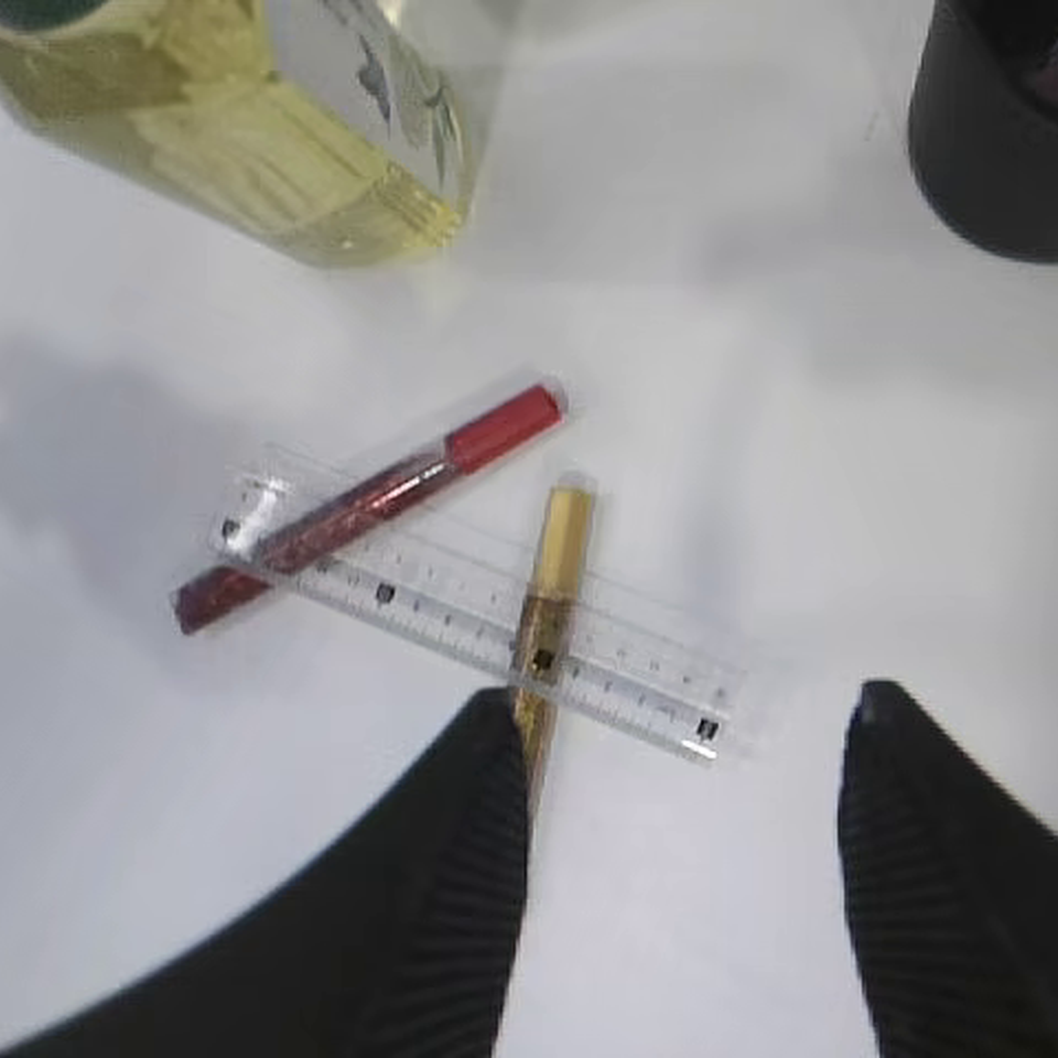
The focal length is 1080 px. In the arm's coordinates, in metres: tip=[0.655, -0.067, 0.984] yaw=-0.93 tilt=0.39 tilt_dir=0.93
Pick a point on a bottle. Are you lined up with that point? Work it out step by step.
Bottle: pixel (289, 120)
Going straight down, the gripper lands at: (741, 539)
Error right in the picture ~ -0.093 m
Error up in the picture ~ 0.097 m
Picture right, in the arm's axes = (cos(yaw), sin(yaw)) = (cos(-0.93), sin(-0.93)) = (0.598, -0.802)
Picture up, in the arm's axes = (-sin(yaw), cos(yaw)) = (0.802, 0.598)
Move = error right * picture right + error up * picture up = -0.093 * (0.598, -0.802) + 0.097 * (0.802, 0.598) = (0.022, 0.133) m
Target = tip + move = (0.655, -0.067) + (0.022, 0.133) = (0.677, 0.066) m
Distance to move = sqrt(0.022**2 + 0.133**2) = 0.135 m
Lined up (within 0.02 m)? 0.135 >= 0.02, so no
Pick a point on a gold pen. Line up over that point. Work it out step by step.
Gold pen: pixel (543, 629)
Going straight down, the gripper lands at: (741, 539)
Error right in the picture ~ -0.056 m
Error up in the picture ~ -0.025 m
Picture right, in the arm's axes = (cos(yaw), sin(yaw)) = (cos(-0.93), sin(-0.93)) = (0.598, -0.802)
Picture up, in the arm's axes = (-sin(yaw), cos(yaw)) = (0.802, 0.598)
Move = error right * picture right + error up * picture up = -0.056 * (0.598, -0.802) + (-0.025) * (0.802, 0.598) = (-0.054, 0.030) m
Target = tip + move = (0.655, -0.067) + (-0.054, 0.030) = (0.601, -0.037) m
Distance to move = sqrt((-0.054)**2 + 0.030**2) = 0.062 m
Lined up before moving (within 0.02 m)? 0.062 >= 0.02, so no
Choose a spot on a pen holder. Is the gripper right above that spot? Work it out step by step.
Pen holder: pixel (1032, 181)
Going straight down, the gripper lands at: (741, 539)
Error right in the picture ~ 0.068 m
Error up in the picture ~ 0.088 m
Picture right, in the arm's axes = (cos(yaw), sin(yaw)) = (cos(-0.93), sin(-0.93)) = (0.598, -0.802)
Picture up, in the arm's axes = (-sin(yaw), cos(yaw)) = (0.802, 0.598)
Move = error right * picture right + error up * picture up = 0.068 * (0.598, -0.802) + 0.088 * (0.802, 0.598) = (0.111, -0.002) m
Target = tip + move = (0.655, -0.067) + (0.111, -0.002) = (0.766, -0.069) m
Distance to move = sqrt(0.111**2 + (-0.002)**2) = 0.111 m
Lined up (within 0.02 m)? 0.111 >= 0.02, so no
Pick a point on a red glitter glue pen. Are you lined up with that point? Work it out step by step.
Red glitter glue pen: pixel (422, 474)
Going straight down, the gripper lands at: (741, 539)
Error right in the picture ~ -0.093 m
Error up in the picture ~ 0.019 m
Picture right, in the arm's axes = (cos(yaw), sin(yaw)) = (cos(-0.93), sin(-0.93)) = (0.598, -0.802)
Picture up, in the arm's axes = (-sin(yaw), cos(yaw)) = (0.802, 0.598)
Move = error right * picture right + error up * picture up = -0.093 * (0.598, -0.802) + 0.019 * (0.802, 0.598) = (-0.040, 0.086) m
Target = tip + move = (0.655, -0.067) + (-0.040, 0.086) = (0.615, 0.019) m
Distance to move = sqrt((-0.040)**2 + 0.086**2) = 0.095 m
Lined up (within 0.02 m)? 0.095 >= 0.02, so no
